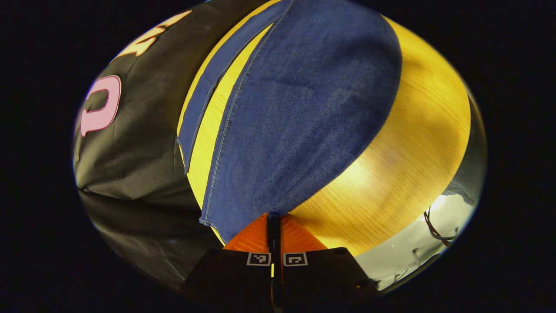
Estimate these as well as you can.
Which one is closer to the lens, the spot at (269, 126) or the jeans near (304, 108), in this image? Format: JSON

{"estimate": "jeans near (304, 108)"}

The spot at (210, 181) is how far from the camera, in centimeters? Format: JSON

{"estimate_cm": 23.9}

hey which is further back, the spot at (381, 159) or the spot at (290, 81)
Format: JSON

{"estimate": "spot at (290, 81)"}

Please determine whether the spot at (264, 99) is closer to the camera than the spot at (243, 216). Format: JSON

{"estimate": true}

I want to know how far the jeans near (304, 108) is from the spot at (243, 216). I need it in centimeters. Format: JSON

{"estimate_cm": 17.0}

